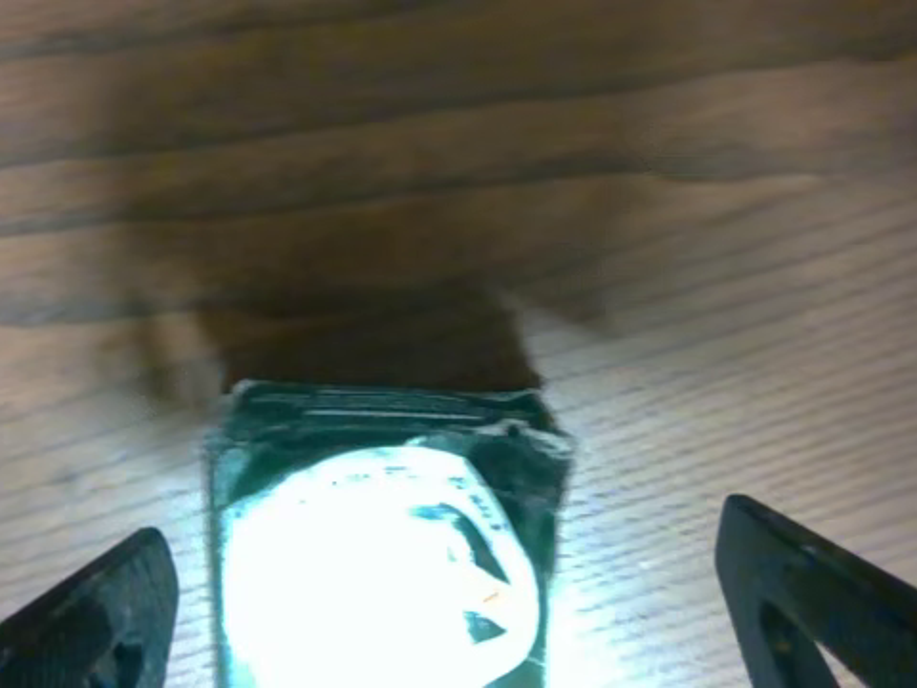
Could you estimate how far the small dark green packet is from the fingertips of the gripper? 1.4 centimetres
